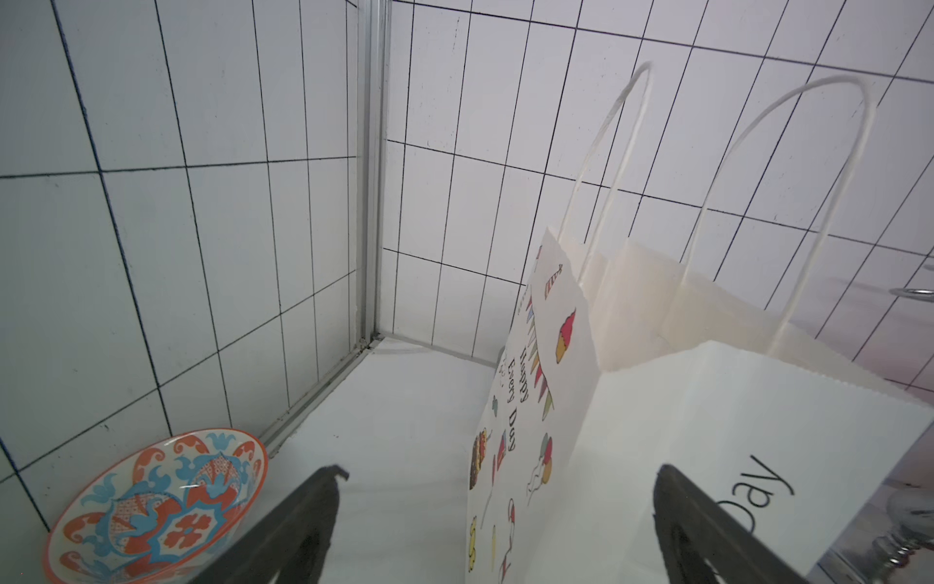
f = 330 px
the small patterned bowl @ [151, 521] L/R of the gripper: Left
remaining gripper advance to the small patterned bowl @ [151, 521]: 3.3in
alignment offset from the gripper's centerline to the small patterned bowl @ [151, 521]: Left 9.8in and down 6.5in
